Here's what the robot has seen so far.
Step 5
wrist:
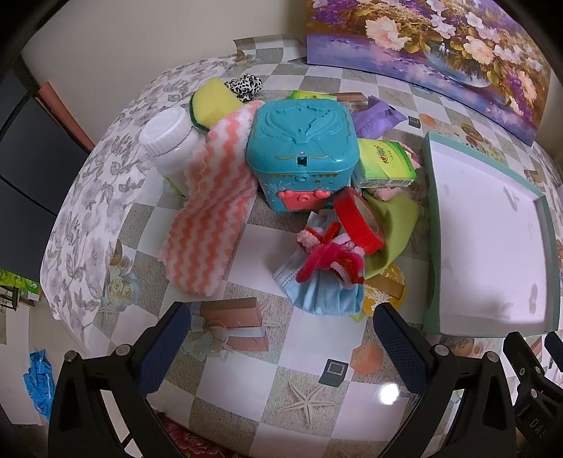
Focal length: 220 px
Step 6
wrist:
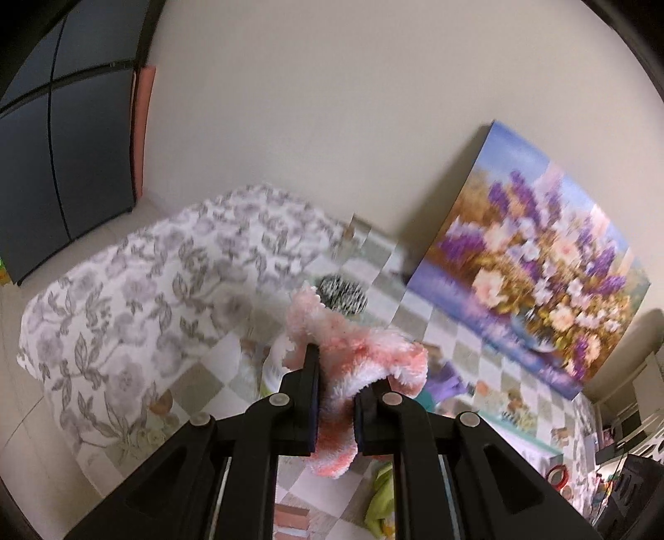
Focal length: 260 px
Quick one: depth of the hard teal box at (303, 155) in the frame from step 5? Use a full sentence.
The range from the camera to the hard teal box at (303, 155) in the frame from step 5 is 13.5 centimetres.
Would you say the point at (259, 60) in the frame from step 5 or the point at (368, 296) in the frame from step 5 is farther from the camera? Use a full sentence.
Between the point at (259, 60) in the frame from step 5 and the point at (368, 296) in the frame from step 5, the one lying at greater depth is the point at (259, 60) in the frame from step 5.
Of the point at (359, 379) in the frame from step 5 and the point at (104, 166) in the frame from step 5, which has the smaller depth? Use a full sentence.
Between the point at (359, 379) in the frame from step 5 and the point at (104, 166) in the frame from step 5, the one that comes first in depth is the point at (359, 379) in the frame from step 5.
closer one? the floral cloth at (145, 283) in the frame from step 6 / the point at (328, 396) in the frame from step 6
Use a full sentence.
Between the floral cloth at (145, 283) in the frame from step 6 and the point at (328, 396) in the frame from step 6, the one more in the foreground is the point at (328, 396) in the frame from step 6.
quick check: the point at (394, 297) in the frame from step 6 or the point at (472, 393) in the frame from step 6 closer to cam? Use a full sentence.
The point at (394, 297) in the frame from step 6 and the point at (472, 393) in the frame from step 6 differ in depth, and the closer of them is the point at (472, 393) in the frame from step 6.
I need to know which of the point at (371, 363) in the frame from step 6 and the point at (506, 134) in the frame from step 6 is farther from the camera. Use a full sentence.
Measured from the camera, the farther of the point at (371, 363) in the frame from step 6 and the point at (506, 134) in the frame from step 6 is the point at (506, 134) in the frame from step 6.
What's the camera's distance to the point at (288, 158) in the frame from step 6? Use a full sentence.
The point at (288, 158) in the frame from step 6 has a depth from the camera of 63.0 centimetres.
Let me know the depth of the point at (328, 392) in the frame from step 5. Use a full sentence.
Seen from the camera, the point at (328, 392) in the frame from step 5 lies at a depth of 15.5 centimetres.
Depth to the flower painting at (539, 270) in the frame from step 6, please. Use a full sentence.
The depth of the flower painting at (539, 270) in the frame from step 6 is 38.7 centimetres.
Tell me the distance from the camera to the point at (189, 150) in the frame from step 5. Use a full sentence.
The point at (189, 150) in the frame from step 5 appears at a camera distance of 17.0 centimetres.
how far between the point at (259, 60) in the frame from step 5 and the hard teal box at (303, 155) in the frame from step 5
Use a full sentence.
The actual distance between the point at (259, 60) in the frame from step 5 and the hard teal box at (303, 155) in the frame from step 5 is close to 42.4 centimetres.
